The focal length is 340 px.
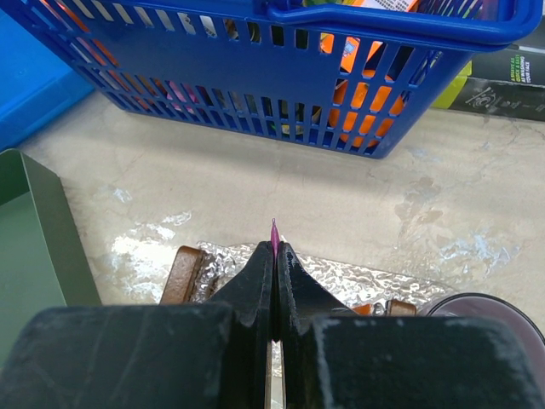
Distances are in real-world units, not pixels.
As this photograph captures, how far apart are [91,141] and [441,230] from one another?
0.415 metres

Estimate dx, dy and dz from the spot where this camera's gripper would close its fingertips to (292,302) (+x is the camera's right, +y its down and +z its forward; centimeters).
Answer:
(0.5, 0.5, -6.8)

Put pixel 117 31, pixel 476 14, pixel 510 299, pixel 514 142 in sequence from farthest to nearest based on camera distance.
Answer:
1. pixel 514 142
2. pixel 510 299
3. pixel 117 31
4. pixel 476 14

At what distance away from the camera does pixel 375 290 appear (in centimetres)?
32.8

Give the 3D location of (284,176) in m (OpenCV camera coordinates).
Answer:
(0.006, -0.037, 0.374)

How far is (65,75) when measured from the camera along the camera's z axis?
37.2cm

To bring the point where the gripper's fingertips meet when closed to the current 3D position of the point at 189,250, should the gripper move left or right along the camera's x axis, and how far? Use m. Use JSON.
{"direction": "left", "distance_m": 0.071}

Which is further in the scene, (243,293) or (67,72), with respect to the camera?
(67,72)

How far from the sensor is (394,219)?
351 mm

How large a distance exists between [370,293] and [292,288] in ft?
0.847

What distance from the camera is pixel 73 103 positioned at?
408 mm

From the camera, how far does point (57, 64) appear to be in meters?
0.444

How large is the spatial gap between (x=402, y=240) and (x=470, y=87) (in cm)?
17.5

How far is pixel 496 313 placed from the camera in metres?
0.238

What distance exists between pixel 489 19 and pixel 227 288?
0.212 meters

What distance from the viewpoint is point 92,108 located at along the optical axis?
1.384 feet

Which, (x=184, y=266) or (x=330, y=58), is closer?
(x=330, y=58)

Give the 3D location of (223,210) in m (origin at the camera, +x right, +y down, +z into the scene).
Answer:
(-0.061, 0.000, 0.367)

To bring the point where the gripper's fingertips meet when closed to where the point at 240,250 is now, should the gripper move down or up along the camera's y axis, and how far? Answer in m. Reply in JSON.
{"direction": "down", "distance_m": 0.024}

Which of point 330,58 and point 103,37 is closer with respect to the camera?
point 330,58

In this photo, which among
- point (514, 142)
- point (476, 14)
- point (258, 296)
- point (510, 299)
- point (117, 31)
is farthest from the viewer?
point (514, 142)

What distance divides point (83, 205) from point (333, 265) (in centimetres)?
28.9

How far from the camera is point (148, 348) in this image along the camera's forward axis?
0.031 metres

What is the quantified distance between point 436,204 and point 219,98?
0.248 metres

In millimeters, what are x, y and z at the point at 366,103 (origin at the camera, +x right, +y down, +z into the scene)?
(70, -85, 267)

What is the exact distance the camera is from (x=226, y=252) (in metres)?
0.350

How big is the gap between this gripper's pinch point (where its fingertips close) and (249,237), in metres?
0.209
